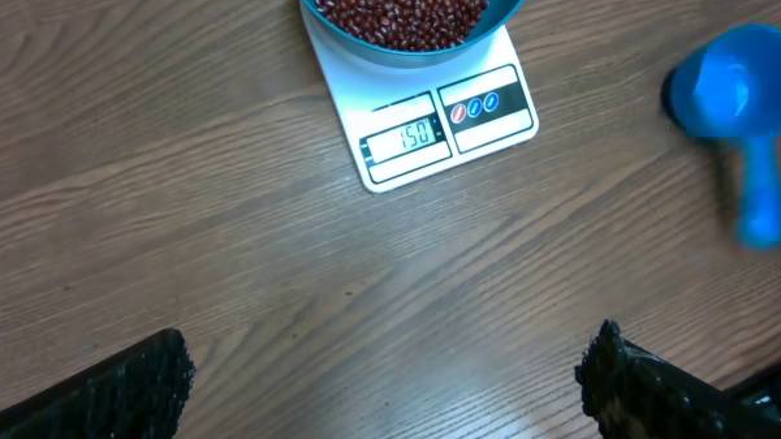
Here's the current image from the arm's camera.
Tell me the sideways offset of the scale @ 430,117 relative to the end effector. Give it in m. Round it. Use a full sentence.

The off-center distance of the scale @ 430,117 from the gripper centerline is 0.03 meters to the right.

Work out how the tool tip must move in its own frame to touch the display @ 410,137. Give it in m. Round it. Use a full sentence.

The gripper should go 0.01 meters to the right, 0.03 meters down and 0.25 meters forward.

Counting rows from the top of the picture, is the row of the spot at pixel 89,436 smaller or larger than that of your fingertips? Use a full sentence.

The row number is larger for the spot at pixel 89,436.

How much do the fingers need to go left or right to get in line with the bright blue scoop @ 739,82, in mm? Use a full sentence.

To be in line with the bright blue scoop @ 739,82, the fingertips should slide 294 millimeters to the right.

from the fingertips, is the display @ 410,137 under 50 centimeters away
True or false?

true

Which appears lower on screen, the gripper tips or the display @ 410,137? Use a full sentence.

The gripper tips are lower in the image.

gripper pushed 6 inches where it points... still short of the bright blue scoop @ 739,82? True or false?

true

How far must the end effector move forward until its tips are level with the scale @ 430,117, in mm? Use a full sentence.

Looking down the gripper's axis, the fingertips are behind the scale @ 430,117 by 262 millimeters.

